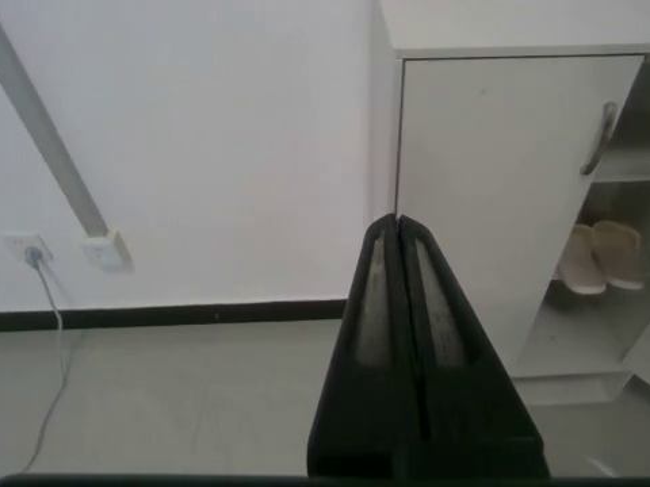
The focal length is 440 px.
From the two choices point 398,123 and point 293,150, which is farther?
point 293,150

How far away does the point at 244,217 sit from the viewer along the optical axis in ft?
2.934

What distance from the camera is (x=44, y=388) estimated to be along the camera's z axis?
1031 mm

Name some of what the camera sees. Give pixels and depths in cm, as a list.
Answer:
- cabinet (512, 27): 41.3 cm

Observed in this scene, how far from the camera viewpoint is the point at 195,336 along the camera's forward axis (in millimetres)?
1092

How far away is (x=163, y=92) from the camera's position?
72.4 centimetres

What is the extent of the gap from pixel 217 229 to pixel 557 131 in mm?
658

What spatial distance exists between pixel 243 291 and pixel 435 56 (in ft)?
2.511

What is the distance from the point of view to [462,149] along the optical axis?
1.512ft

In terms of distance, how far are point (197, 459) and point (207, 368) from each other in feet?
0.653

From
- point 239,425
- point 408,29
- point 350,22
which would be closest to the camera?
point 408,29

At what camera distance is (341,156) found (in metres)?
0.792

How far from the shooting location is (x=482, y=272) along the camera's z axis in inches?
23.68

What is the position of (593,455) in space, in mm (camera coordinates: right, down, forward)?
(535, 423, 836)

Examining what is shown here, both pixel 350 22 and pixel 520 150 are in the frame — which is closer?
pixel 520 150

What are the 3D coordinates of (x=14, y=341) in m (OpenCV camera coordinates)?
(-0.747, 0.237, 1.126)

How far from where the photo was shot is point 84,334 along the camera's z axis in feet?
3.676

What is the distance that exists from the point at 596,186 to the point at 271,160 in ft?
2.046
